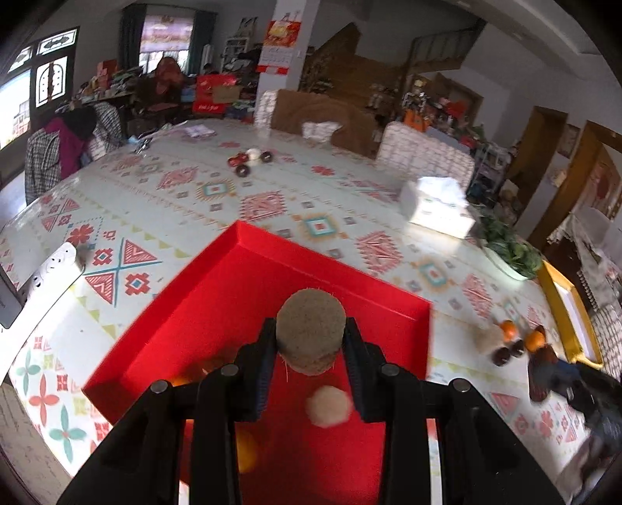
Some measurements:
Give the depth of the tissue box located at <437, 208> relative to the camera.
38.2 centimetres
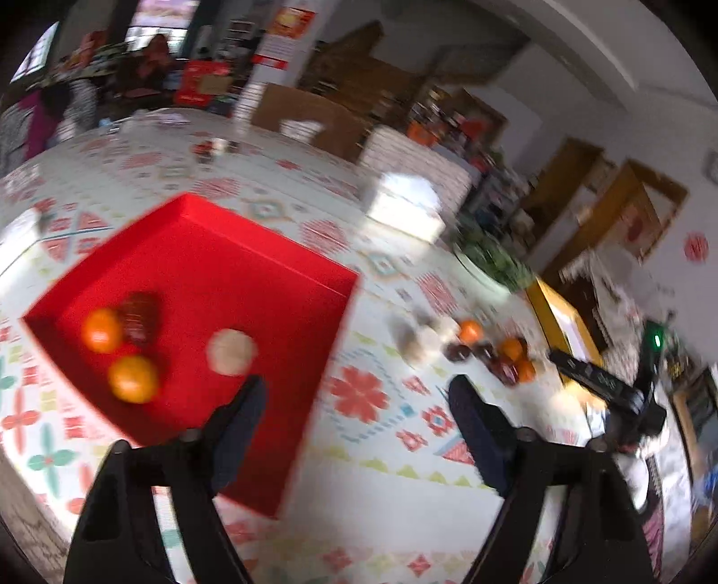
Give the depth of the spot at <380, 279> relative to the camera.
36.1 centimetres
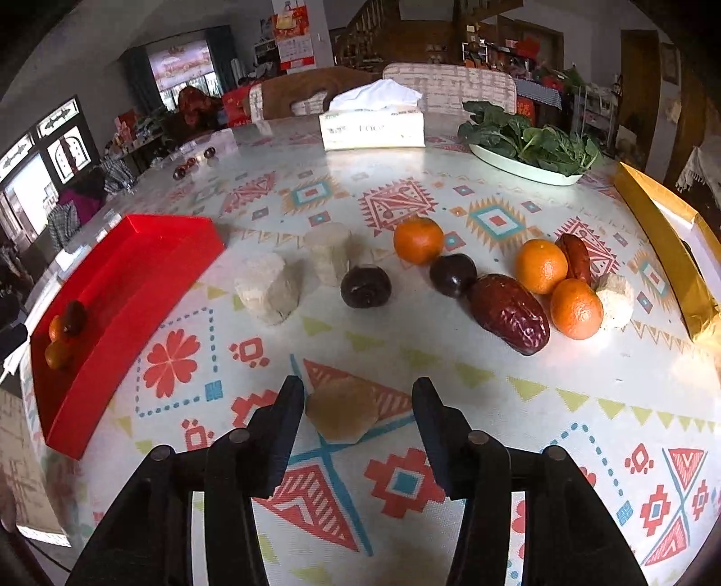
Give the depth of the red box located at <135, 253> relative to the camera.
25.7 centimetres
